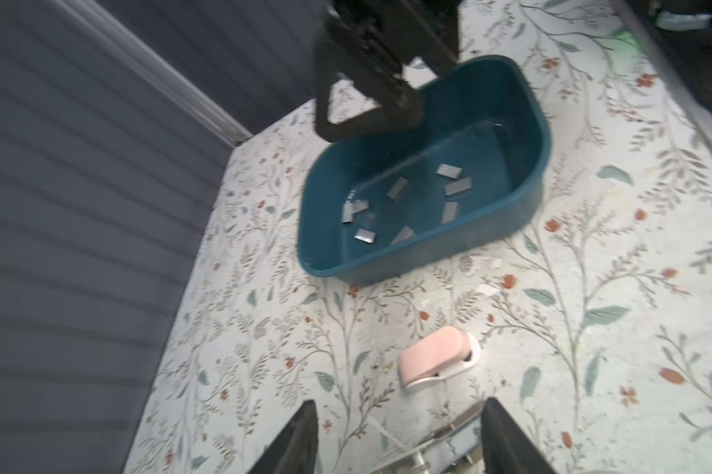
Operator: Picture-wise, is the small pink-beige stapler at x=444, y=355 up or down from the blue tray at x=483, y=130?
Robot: Down.
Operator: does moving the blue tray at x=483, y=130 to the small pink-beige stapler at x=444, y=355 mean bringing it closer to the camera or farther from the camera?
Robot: Closer.
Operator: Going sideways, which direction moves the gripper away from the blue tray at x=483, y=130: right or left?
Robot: Left.
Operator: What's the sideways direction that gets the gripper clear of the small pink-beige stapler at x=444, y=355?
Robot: Left.
